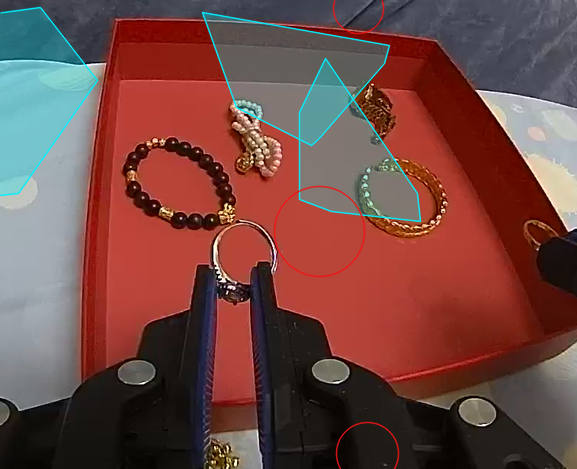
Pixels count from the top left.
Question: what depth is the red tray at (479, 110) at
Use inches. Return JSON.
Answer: {"answer_in": 11}

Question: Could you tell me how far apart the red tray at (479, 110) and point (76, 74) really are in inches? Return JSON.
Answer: {"answer_in": 11}

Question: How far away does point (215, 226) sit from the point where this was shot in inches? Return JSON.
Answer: {"answer_in": 10}

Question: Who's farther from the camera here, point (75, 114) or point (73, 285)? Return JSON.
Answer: {"answer": "point (75, 114)"}

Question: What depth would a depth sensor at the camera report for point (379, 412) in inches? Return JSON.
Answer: {"answer_in": 3}

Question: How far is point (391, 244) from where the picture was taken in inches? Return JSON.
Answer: {"answer_in": 10}

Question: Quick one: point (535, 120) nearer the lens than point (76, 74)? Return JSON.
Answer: {"answer": false}

